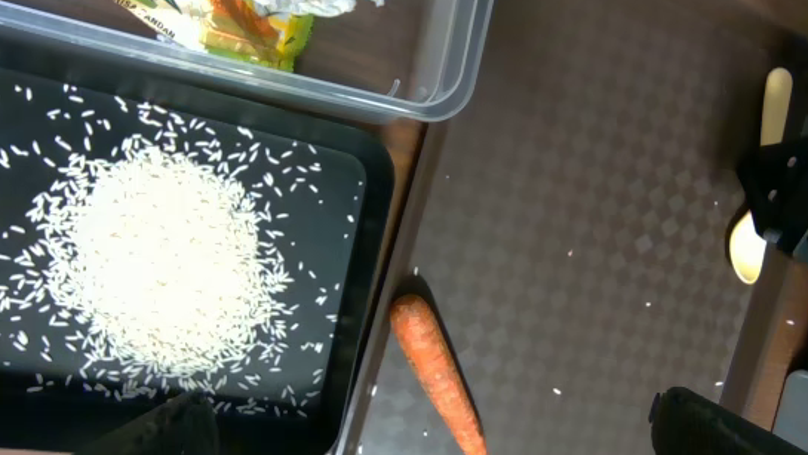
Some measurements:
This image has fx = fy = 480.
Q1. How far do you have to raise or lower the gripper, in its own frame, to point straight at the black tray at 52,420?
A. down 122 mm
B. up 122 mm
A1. A

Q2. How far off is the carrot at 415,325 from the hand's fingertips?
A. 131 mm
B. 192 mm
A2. B

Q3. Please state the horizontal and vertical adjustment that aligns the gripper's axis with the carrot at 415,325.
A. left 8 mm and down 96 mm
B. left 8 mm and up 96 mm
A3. A

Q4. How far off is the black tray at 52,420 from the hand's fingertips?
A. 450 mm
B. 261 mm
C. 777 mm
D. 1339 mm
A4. B

